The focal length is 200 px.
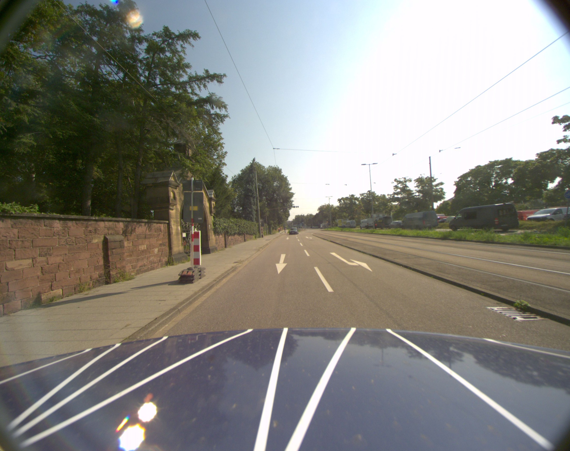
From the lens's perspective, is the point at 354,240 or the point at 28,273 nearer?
the point at 28,273

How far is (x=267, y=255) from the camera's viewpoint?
1228 cm

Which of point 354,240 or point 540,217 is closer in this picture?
point 354,240

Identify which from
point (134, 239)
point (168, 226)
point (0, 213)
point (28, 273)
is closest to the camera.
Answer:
point (0, 213)

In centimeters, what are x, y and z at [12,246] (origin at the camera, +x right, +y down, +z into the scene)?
(-532, 37, 389)

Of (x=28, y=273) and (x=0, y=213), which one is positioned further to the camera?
(x=28, y=273)

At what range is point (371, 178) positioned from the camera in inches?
1160

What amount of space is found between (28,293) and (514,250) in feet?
55.4

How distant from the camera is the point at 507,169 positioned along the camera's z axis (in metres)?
43.2

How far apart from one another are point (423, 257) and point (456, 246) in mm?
4830

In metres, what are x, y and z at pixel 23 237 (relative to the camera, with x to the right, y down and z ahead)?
(-5.33, 0.21, 4.06)

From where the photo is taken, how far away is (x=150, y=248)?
765 centimetres

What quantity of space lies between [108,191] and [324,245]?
25877mm

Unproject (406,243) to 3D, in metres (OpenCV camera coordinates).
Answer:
(9.20, 1.21, 15.27)

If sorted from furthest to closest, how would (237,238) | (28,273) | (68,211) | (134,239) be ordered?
(68,211) → (237,238) → (134,239) → (28,273)

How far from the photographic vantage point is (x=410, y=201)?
3489 cm

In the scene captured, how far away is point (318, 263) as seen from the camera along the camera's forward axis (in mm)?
9467

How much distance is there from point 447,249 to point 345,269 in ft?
24.5

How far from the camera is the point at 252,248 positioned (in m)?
15.7

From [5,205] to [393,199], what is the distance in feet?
147

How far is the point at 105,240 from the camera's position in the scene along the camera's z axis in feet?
19.1

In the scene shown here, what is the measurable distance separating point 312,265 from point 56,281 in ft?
25.6

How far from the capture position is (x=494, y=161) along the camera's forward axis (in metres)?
44.6
